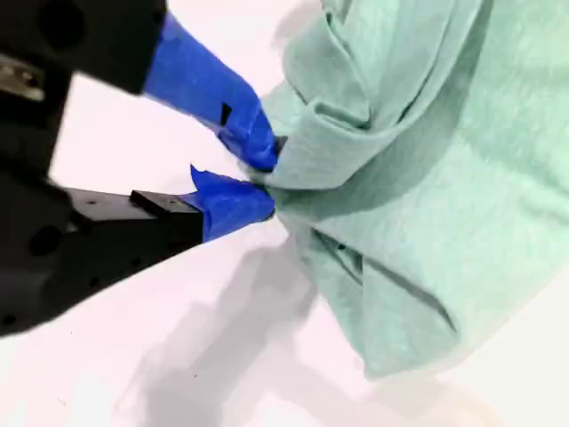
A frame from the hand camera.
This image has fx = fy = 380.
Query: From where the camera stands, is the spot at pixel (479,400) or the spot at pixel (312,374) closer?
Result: The spot at pixel (479,400)
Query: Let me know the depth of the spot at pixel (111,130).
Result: Roughly 11.8 inches
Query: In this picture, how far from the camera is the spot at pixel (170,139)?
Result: Roughly 10.3 inches
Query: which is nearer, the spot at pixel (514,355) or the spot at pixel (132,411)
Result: The spot at pixel (514,355)
